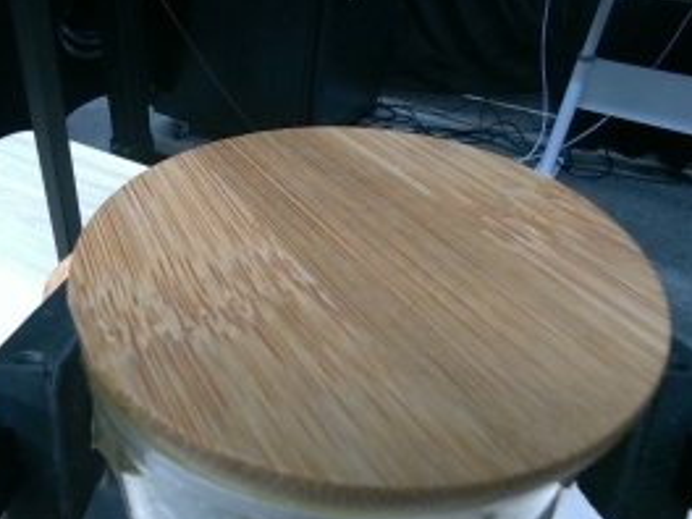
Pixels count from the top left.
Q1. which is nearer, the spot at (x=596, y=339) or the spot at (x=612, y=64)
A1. Comparing the spot at (x=596, y=339) with the spot at (x=612, y=64), the nearer to the camera is the spot at (x=596, y=339).

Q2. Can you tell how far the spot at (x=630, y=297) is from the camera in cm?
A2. The depth of the spot at (x=630, y=297) is 7.6cm.

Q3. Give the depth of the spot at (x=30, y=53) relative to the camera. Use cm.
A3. The range from the camera to the spot at (x=30, y=53) is 19.8cm.

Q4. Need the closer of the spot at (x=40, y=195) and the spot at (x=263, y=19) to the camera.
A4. Between the spot at (x=40, y=195) and the spot at (x=263, y=19), the one more in the foreground is the spot at (x=40, y=195).

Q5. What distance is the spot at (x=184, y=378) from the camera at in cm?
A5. The depth of the spot at (x=184, y=378) is 5.9cm.

